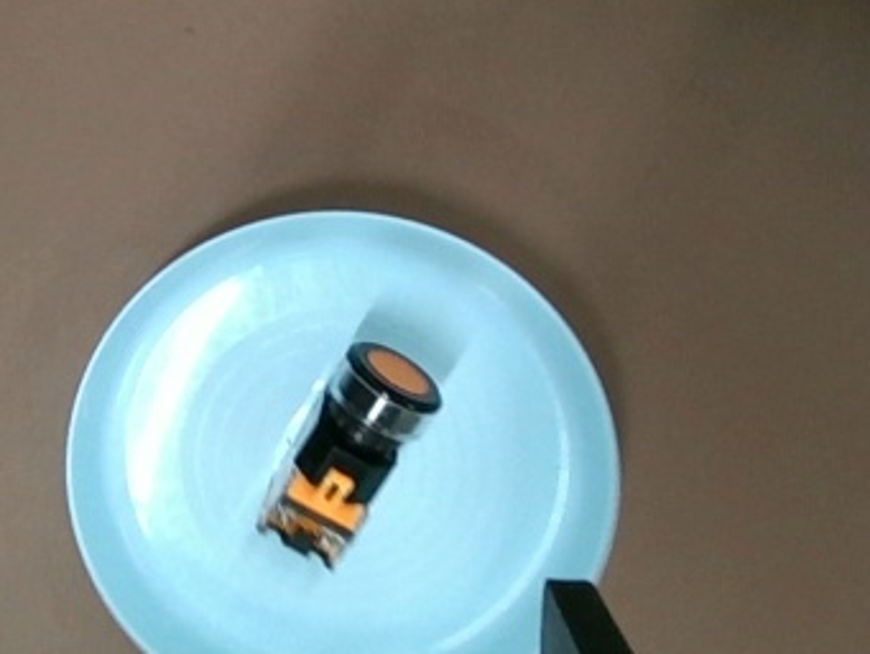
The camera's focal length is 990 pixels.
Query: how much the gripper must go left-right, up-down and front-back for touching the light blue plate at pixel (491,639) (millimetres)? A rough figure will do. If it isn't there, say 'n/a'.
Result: 73 to the right, 87 down, 177 forward
